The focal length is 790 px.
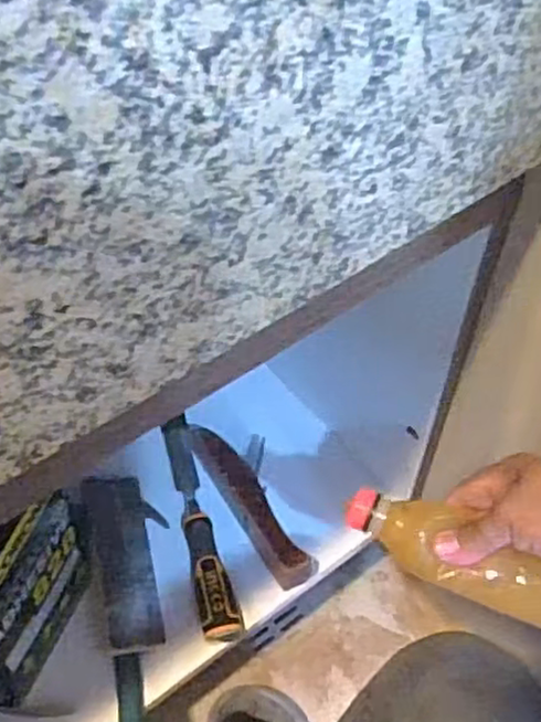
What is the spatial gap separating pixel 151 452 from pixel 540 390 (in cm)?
44.6

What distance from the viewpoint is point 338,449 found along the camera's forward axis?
3.041ft

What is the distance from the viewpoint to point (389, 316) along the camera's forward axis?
94.6cm

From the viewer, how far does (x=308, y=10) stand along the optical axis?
25.8 centimetres

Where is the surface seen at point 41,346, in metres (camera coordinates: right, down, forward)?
(-0.081, -0.005, 0.279)

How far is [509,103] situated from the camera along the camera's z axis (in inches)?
14.83

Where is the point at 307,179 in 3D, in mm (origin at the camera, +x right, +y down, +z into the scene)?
(15, -72, 315)

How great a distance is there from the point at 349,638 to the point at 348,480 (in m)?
0.20

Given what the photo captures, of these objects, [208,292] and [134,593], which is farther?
[134,593]

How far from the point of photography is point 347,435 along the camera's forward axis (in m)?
0.93

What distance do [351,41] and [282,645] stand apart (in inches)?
31.04

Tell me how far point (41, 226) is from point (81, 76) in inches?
1.89

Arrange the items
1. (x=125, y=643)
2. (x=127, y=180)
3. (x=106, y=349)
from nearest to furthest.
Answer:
(x=127, y=180) < (x=106, y=349) < (x=125, y=643)

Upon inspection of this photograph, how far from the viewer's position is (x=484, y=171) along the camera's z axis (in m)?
0.40

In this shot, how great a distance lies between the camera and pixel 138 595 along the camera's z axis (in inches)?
29.76

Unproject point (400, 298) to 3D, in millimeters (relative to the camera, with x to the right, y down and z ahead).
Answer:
(156, -74, 946)

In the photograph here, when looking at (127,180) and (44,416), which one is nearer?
(127,180)

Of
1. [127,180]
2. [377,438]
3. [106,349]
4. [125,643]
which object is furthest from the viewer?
[377,438]

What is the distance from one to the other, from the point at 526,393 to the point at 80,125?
0.46m

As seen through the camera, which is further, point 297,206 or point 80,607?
point 80,607

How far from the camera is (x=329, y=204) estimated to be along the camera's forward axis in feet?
1.10

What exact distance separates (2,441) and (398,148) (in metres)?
0.20

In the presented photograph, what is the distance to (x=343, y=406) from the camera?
939 millimetres
